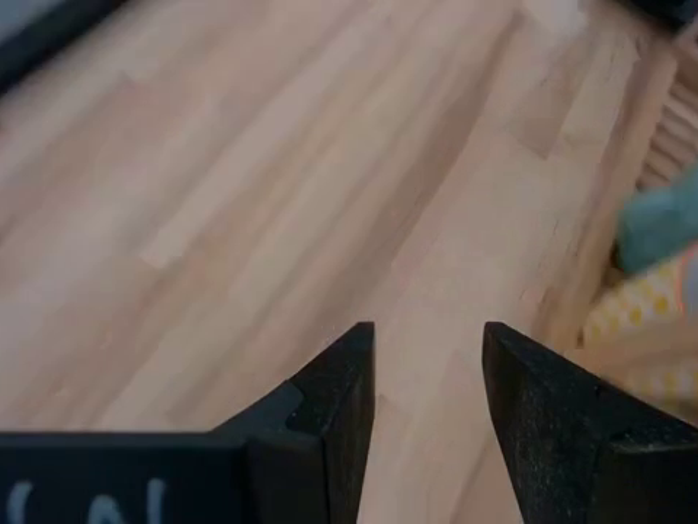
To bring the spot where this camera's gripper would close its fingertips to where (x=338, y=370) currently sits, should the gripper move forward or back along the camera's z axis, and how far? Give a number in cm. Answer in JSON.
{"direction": "back", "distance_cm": 2.9}

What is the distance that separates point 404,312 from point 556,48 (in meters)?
0.319

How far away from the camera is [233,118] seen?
35.5 cm

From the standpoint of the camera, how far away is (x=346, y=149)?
36.2 cm

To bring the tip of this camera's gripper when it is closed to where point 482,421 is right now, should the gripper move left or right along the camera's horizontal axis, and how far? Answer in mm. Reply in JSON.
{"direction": "right", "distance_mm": 67}

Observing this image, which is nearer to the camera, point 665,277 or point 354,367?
point 354,367

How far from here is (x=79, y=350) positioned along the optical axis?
0.284 metres

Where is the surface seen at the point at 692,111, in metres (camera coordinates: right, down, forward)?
(0.351, -0.154, 0.447)

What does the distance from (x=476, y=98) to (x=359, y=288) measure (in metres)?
0.208

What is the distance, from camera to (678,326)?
7.90 inches

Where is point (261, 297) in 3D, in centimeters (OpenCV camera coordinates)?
(-5.6, 2.3, 31.1)

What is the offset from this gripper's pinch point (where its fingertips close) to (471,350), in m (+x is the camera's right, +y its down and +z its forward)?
(0.065, 0.041, 0.212)

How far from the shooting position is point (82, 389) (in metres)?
0.277

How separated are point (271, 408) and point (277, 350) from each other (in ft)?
0.779

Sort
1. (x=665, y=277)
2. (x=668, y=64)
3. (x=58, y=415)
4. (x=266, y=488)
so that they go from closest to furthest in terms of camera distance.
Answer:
(x=266, y=488) < (x=665, y=277) < (x=58, y=415) < (x=668, y=64)

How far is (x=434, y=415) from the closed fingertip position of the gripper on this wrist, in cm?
21.1

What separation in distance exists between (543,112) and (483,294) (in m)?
0.192

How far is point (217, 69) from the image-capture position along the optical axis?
36.9cm

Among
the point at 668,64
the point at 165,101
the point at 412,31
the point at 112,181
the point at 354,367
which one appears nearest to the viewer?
the point at 354,367

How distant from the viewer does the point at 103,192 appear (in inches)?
12.59

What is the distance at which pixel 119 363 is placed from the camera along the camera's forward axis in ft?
0.933

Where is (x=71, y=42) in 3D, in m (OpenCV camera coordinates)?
(-0.195, -0.155, 0.353)

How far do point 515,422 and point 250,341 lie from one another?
235mm

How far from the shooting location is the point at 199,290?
12.08 inches

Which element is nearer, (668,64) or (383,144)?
(383,144)

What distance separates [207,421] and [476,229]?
8.96 inches

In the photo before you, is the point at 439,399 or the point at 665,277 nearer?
the point at 665,277
